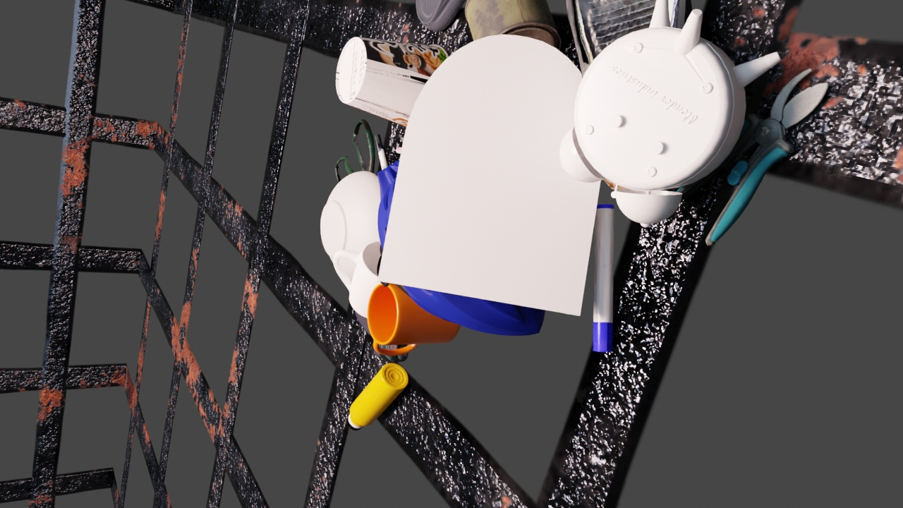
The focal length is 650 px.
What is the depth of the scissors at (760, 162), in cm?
52.0
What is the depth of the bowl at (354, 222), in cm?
99.7
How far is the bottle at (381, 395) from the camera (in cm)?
95.3
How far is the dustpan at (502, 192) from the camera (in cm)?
64.2
